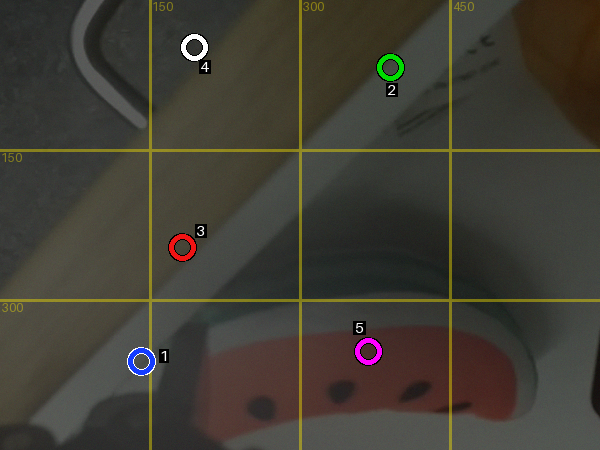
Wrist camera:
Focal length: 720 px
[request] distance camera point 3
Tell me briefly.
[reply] In camera coordinates, point 3 has a depth of 13.8 centimetres.
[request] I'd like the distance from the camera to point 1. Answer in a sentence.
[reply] From the viewpoint of this photo, point 1 is 15.3 centimetres away.
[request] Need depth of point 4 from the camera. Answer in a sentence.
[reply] In this image, the depth of point 4 is roughly 96.4 centimetres.
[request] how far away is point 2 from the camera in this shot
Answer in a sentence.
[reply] From the look of it, point 2 is 12.7 centimetres from the camera.
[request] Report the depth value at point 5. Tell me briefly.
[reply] Measured from the camera, point 5 is 17.6 centimetres away.
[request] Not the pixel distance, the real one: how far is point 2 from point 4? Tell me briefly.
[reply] Point 2 and point 4 are 87.6 centimetres apart.
